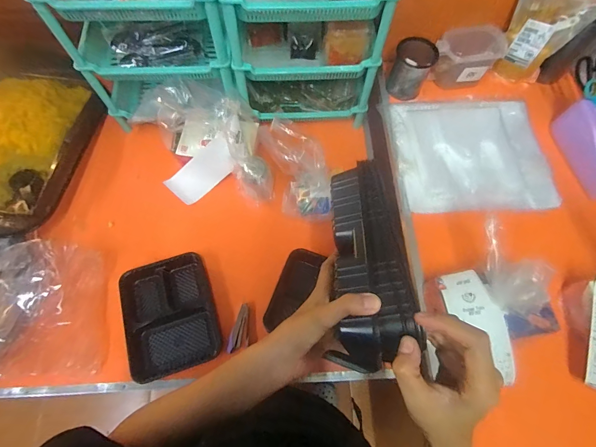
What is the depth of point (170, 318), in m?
0.622
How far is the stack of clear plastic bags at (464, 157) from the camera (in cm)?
70.0
